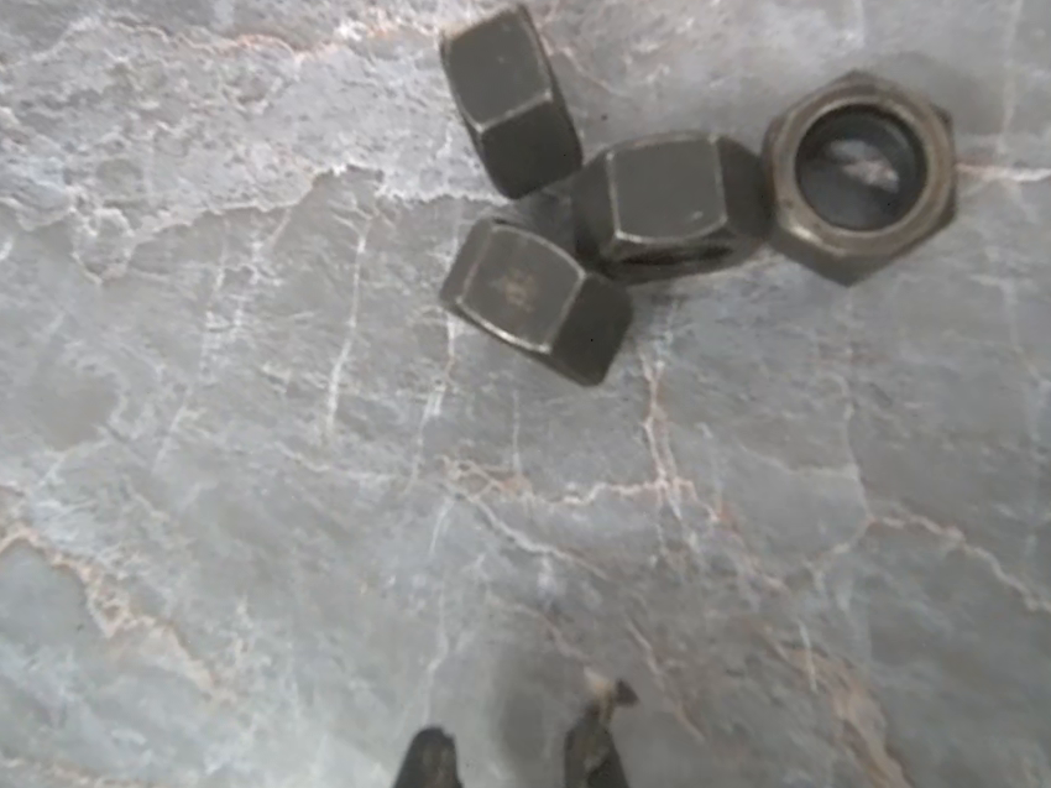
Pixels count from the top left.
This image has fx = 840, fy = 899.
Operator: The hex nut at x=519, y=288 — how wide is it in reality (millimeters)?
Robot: 12 millimeters
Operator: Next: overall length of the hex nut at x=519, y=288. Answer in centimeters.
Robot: 2.2 centimeters
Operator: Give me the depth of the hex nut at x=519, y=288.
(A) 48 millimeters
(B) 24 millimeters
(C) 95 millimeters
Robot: (C) 95 millimeters
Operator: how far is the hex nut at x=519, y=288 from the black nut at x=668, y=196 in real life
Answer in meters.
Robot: 0.019 meters
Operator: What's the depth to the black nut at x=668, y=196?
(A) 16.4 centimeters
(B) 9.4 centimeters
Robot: (B) 9.4 centimeters
